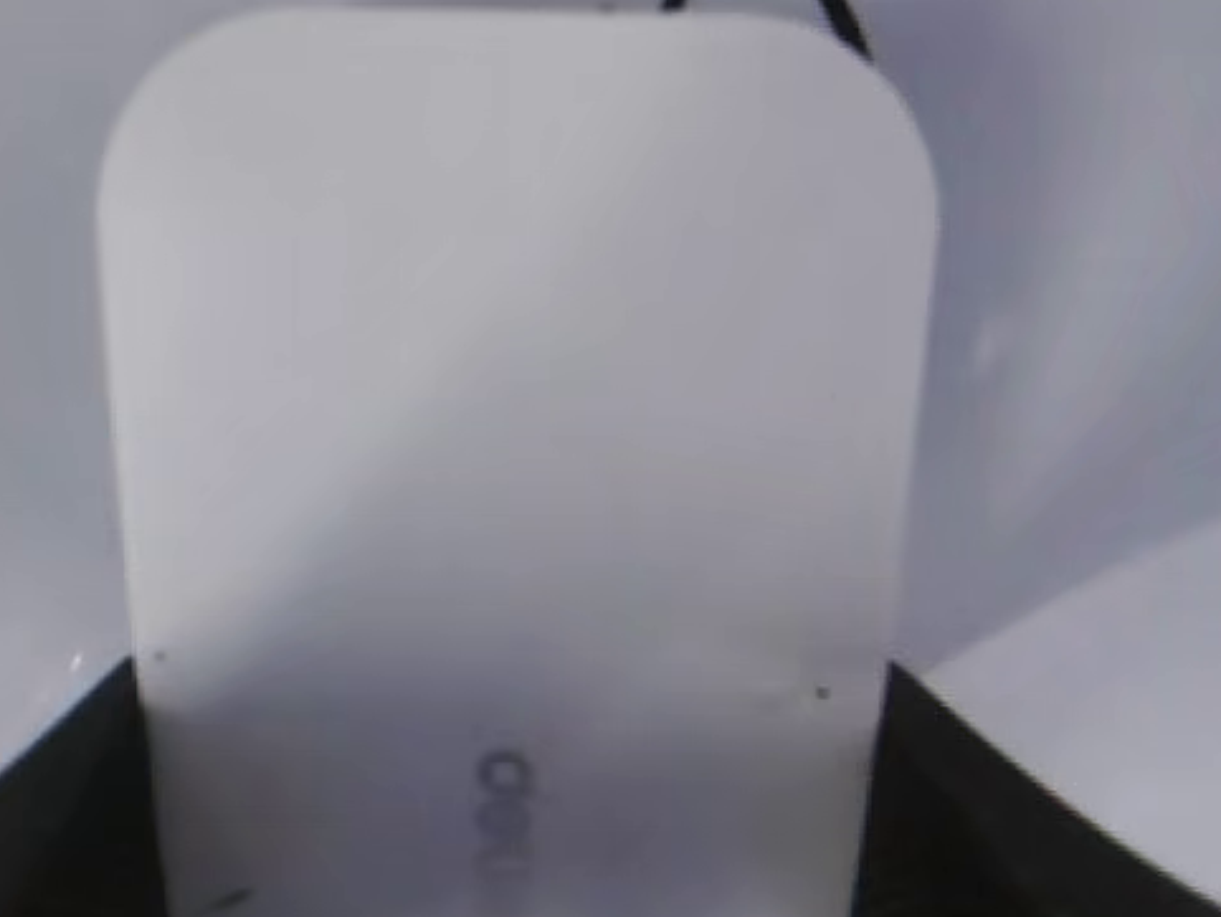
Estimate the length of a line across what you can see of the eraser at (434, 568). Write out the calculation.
Actual size ≈ 6.1 cm
Edge pixels: (127, 568), (898, 568)
Size in pixels = 898 - 127 = 771 px
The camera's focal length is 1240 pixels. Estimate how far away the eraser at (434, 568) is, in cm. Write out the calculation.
Depth = focal length * actual size / size in pixels = 1240 * 6.1 / 771 = 9.8 cm
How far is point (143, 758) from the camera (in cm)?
10.0
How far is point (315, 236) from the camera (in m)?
0.092
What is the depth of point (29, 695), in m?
0.147
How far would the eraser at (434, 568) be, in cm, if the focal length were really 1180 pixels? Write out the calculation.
Depth = focal length * actual size / size in pixels = 1180 * 6.1 / 771 = 9.3 cm
